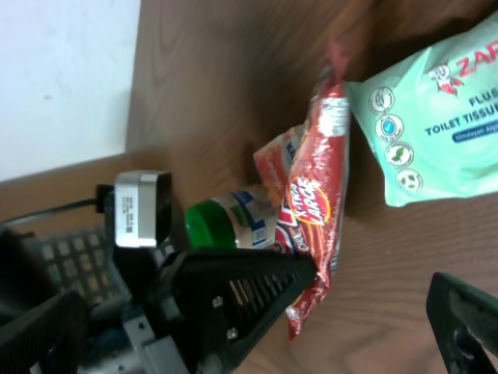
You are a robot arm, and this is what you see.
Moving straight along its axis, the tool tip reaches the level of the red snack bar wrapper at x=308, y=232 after 9 centimetres.
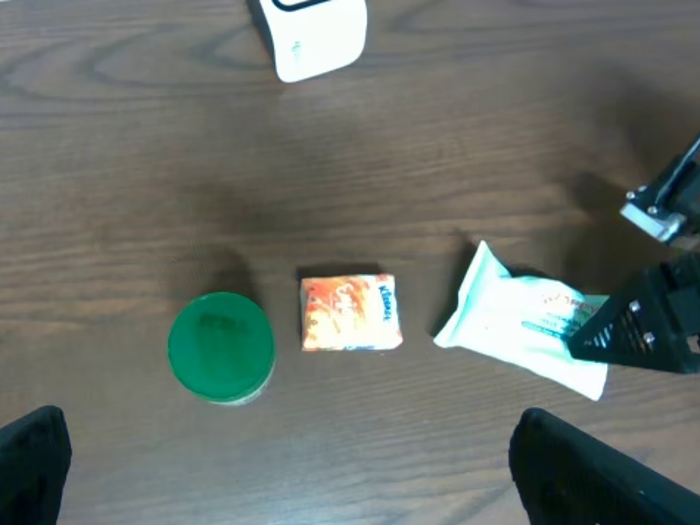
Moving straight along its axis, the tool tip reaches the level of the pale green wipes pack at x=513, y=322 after 23 centimetres.
